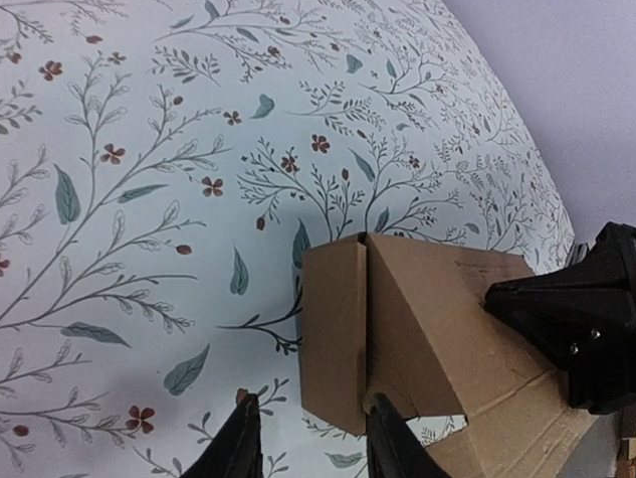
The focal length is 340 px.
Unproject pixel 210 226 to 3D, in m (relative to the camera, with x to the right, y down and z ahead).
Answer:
(-0.060, -0.007, 0.185)

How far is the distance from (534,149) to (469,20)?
13.09 inches

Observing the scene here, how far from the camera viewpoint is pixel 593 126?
1.640ft

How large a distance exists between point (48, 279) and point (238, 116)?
15.5cm

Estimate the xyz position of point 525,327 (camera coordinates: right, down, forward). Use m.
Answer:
(0.113, 0.049, 0.159)

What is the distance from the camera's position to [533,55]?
541mm

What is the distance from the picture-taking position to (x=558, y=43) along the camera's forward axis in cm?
49.2

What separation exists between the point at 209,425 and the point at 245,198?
0.130m

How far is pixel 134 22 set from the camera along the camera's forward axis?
7.56 inches

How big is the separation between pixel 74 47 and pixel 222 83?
0.111 meters

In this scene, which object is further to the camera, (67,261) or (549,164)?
(549,164)

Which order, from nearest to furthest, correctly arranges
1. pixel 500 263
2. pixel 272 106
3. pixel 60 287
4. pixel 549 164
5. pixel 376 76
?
pixel 60 287 → pixel 500 263 → pixel 272 106 → pixel 376 76 → pixel 549 164

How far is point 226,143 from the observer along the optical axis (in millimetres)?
206

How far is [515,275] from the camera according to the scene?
0.706 ft

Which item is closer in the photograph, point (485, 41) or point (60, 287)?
point (60, 287)

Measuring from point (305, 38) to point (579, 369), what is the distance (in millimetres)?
337

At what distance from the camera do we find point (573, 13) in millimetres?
440

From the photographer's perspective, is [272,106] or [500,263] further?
[272,106]

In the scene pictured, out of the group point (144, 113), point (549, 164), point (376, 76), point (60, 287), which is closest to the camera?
point (60, 287)

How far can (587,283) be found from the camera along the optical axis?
0.136 m

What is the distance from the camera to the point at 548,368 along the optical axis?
0.156 metres

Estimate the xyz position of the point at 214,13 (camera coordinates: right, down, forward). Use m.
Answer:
(-0.086, -0.187, 0.234)

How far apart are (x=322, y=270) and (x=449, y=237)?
0.176m
